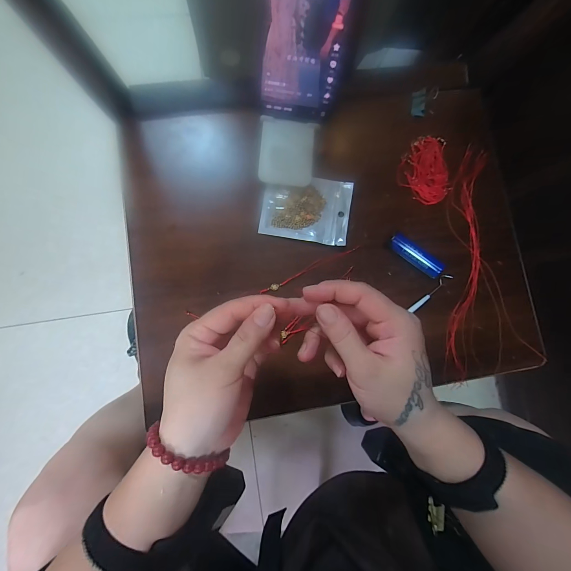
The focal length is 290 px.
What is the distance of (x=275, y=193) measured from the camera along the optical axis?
36.1 centimetres

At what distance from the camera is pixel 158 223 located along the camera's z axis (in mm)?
349

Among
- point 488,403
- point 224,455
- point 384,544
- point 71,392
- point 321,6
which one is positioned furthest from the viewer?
point 488,403

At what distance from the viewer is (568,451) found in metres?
0.565

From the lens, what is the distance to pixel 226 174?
365mm

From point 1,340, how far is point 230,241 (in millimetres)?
750

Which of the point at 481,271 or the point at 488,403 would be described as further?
the point at 488,403

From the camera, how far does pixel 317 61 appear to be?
0.280 meters

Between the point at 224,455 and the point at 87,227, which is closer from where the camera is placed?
the point at 224,455

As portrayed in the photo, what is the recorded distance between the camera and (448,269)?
365 mm

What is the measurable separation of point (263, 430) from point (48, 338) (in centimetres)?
57.5

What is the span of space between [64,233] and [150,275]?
598mm

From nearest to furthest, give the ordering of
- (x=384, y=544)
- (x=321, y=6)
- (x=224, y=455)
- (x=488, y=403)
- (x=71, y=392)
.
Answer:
(x=224, y=455) < (x=321, y=6) < (x=384, y=544) < (x=71, y=392) < (x=488, y=403)

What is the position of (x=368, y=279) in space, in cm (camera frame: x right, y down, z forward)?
(10.2, -0.8, 36.2)

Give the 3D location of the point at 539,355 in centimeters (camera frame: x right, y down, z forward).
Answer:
(31.0, 8.6, 35.8)

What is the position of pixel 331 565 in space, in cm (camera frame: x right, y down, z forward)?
(5.5, 33.4, 35.0)

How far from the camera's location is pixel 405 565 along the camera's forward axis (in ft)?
1.058

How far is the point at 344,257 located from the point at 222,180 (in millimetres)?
179

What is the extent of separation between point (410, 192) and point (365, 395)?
0.277 m

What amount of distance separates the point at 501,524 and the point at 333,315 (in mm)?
200

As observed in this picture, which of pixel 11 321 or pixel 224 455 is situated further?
pixel 11 321

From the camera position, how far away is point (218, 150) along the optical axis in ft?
1.207

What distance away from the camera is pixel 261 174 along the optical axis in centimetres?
36.3
